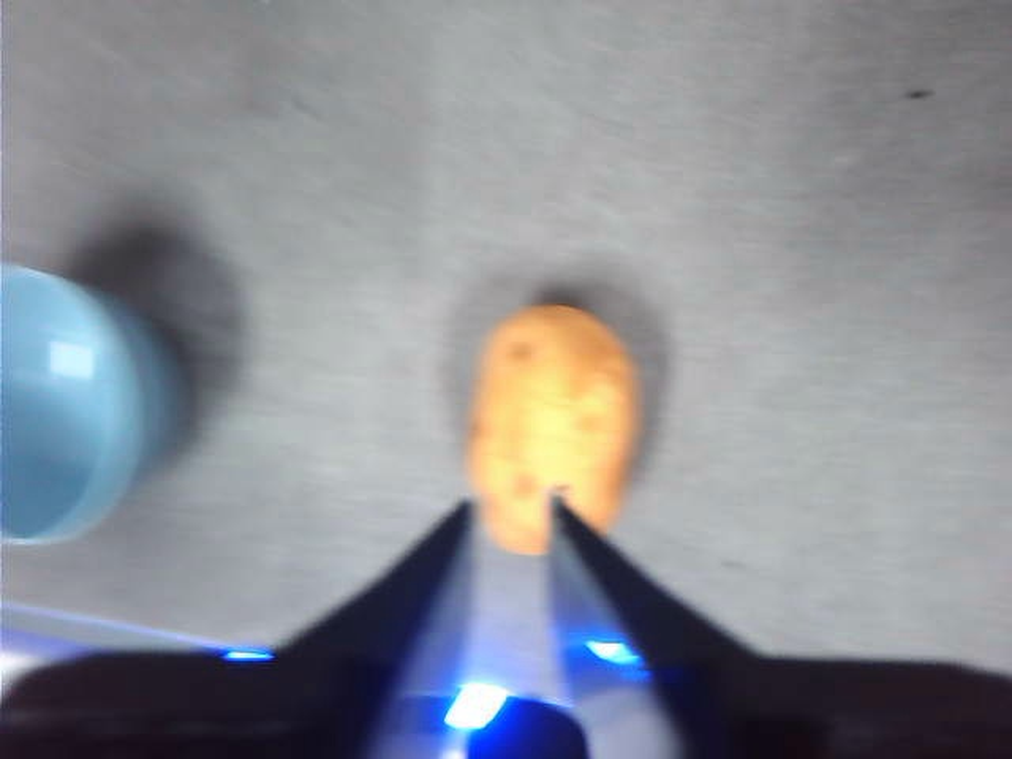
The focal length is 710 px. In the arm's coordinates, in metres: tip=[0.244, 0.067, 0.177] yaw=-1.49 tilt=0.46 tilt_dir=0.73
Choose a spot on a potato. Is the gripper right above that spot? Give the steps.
Potato: pixel (557, 394)
Spot straight below the gripper: (617, 446)
Offset right in the picture ≈ -0.021 m
Offset up in the picture ≈ 0.019 m
Picture right, in the arm's axes = (cos(yaw), sin(yaw)) = (cos(-1.49), sin(-1.49)) = (0.081, -0.997)
Picture up, in the arm's axes = (-sin(yaw), cos(yaw)) = (0.997, 0.081)
Move = offset right × picture right + offset up × picture up = -0.021 × (0.081, -0.997) + 0.019 × (0.997, 0.081) = (0.017, 0.022) m
Target = tip + move = (0.244, 0.067) + (0.017, 0.022) = (0.261, 0.089) m
Length of the move = √(0.017² + 0.022²) = 0.028 m
Lined up (within 0.02 m)? 0.028 ≥ 0.02, so no
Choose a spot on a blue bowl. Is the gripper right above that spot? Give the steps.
Blue bowl: pixel (92, 383)
Spot straight below the gripper: (617, 446)
Offset right in the picture ≈ -0.262 m
Offset up in the picture ≈ 0.017 m
Picture right, in the arm's axes = (cos(yaw), sin(yaw)) = (cos(-1.49), sin(-1.49)) = (0.081, -0.997)
Picture up, in the arm's axes = (-sin(yaw), cos(yaw)) = (0.997, 0.081)
Move = offset right × picture right + offset up × picture up = -0.262 × (0.081, -0.997) + 0.017 × (0.997, 0.081) = (-0.004, 0.263) m
Target = tip + move = (0.244, 0.067) + (-0.004, 0.263) = (0.240, 0.330) m
Length of the move = √((-0.004)² + 0.263²) = 0.263 m
Lined up (within 0.02 m)? 0.263 ≥ 0.02, so no
